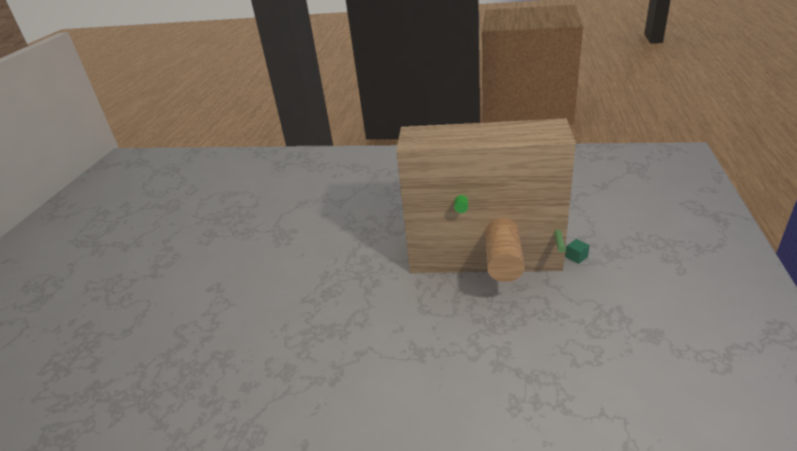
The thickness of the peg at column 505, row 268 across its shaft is 0.04 m.
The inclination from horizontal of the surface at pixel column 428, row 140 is 0°.
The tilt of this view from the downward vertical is 55°.
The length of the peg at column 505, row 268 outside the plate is 0.07 m.
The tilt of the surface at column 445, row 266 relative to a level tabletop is 90°.
